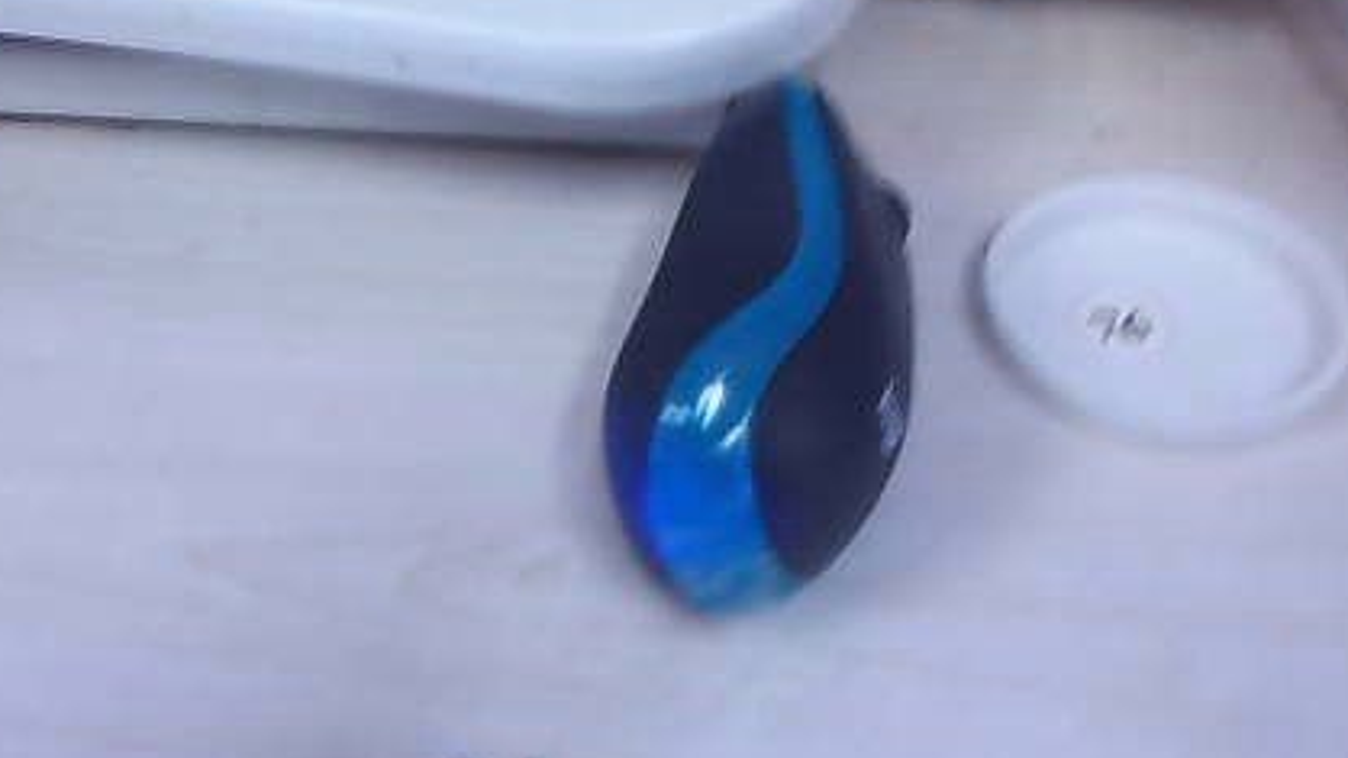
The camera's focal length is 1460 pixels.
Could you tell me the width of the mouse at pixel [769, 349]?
4.3 centimeters
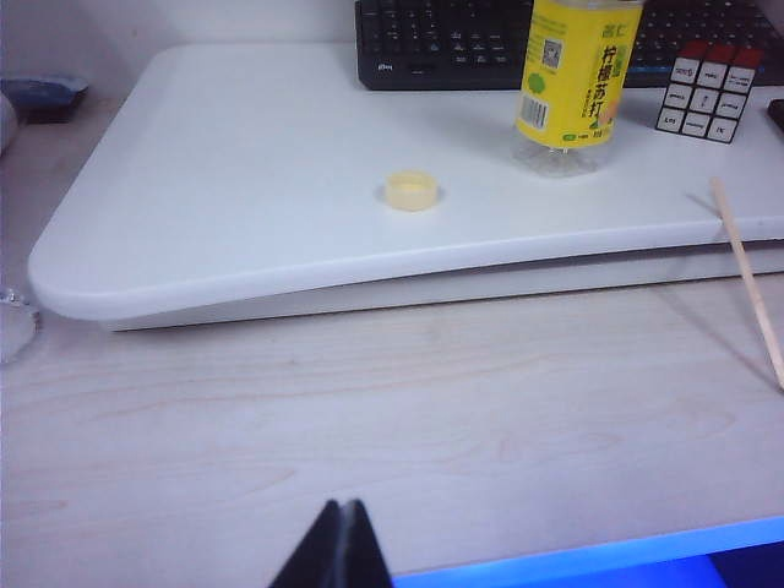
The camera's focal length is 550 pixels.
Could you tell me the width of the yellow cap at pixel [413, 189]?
3.3 centimeters
